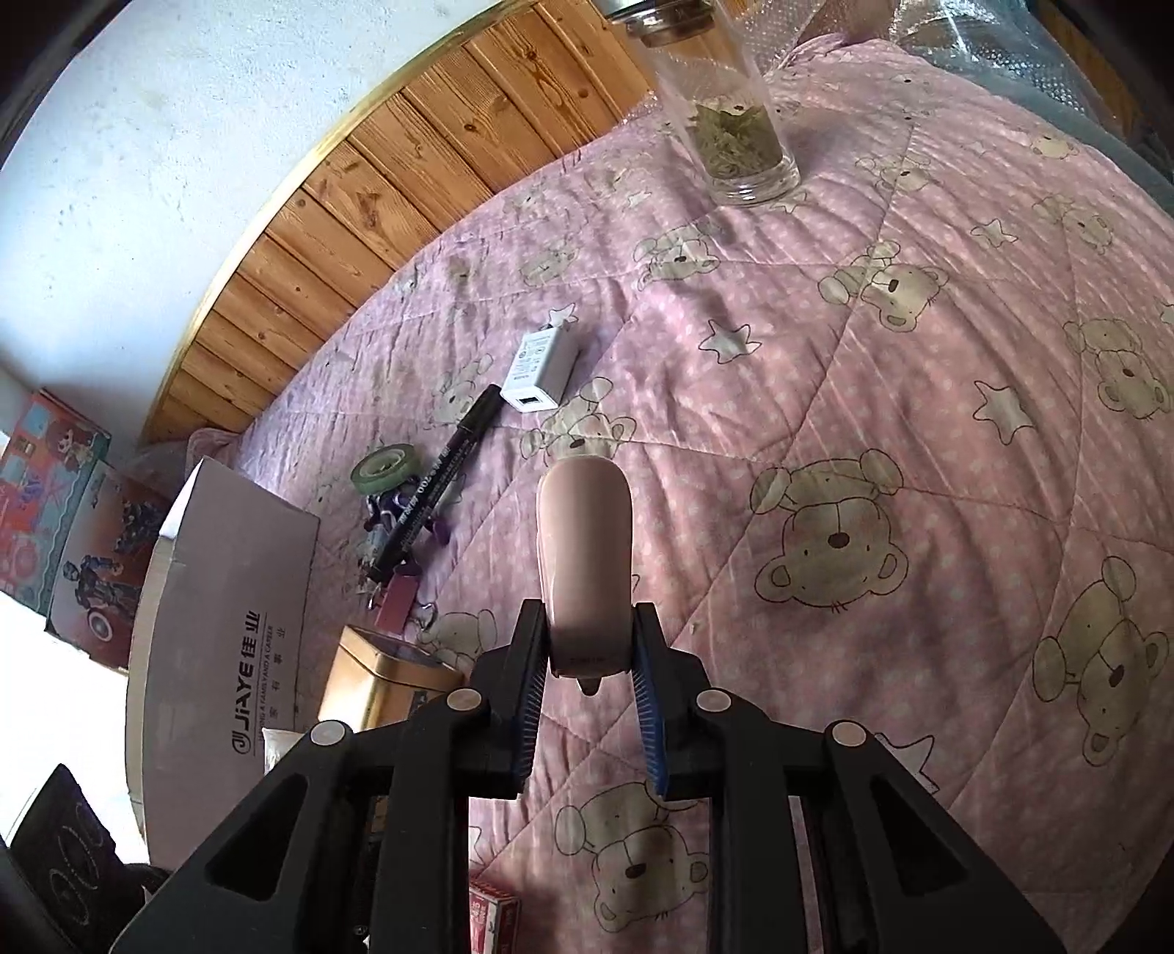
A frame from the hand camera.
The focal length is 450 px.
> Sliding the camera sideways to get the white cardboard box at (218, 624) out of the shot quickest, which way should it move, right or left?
Right.
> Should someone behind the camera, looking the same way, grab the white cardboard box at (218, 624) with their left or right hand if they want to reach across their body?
Right.
